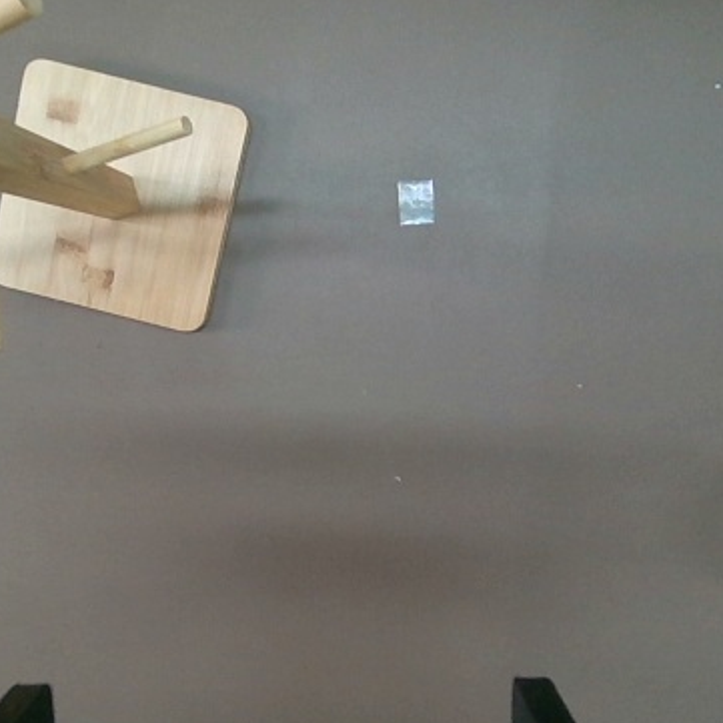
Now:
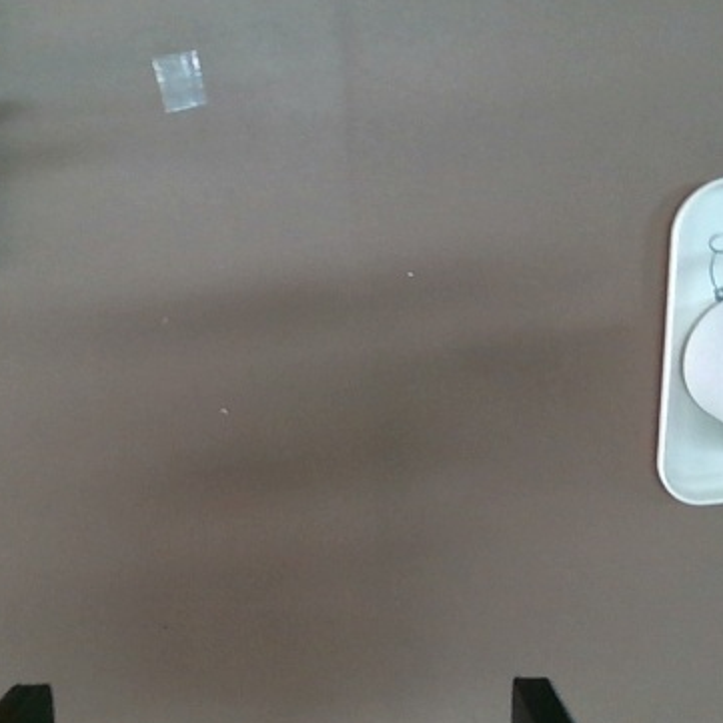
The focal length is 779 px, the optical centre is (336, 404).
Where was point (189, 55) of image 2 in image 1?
[427, 183]
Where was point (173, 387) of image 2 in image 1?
[359, 450]
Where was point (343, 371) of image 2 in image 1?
[507, 460]
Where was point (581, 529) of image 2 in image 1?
[703, 645]
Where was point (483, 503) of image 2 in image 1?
[614, 603]
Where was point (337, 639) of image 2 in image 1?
[458, 709]
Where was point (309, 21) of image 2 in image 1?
[528, 170]
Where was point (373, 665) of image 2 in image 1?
out of view
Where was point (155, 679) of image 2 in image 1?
[286, 715]
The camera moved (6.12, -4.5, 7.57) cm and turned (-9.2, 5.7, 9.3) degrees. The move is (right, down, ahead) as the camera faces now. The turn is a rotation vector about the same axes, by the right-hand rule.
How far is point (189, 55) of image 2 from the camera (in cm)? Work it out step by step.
Same point in image 1: (427, 183)
Lens distortion: small
Without the rotation = (427, 183) rotated by (9.2, -5.7, -9.3) degrees = (303, 36)
Parallax in x = 303 − 189 = 114 px
Pixels from centre = 303 − 336 = -33 px
Depth = (focal length × move right − pixels from centre × move ahead) ÷ parallax = (779 × 6.12 − (-33) × 7.57) ÷ 114 = (4767.48 − (-249.81)) ÷ 114 = 5017.29 ÷ 114 = 44.0 cm
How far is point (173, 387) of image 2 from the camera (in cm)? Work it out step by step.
Same point in image 1: (359, 450)
Lens distortion: small
Without the rotation = (359, 450) rotated by (9.2, -5.7, -9.3) degrees = (279, 327)
Parallax in x = 279 − 173 = 106 px
Pixels from centre = 279 − 336 = -57 px
Depth = (focal length × move right − pixels from centre × move ahead) ÷ parallax = (779 × 6.12 − (-57) × 7.57) ÷ 106 = (4767.48 − (-431.49)) ÷ 106 = 5198.97 ÷ 106 = 49.0 cm
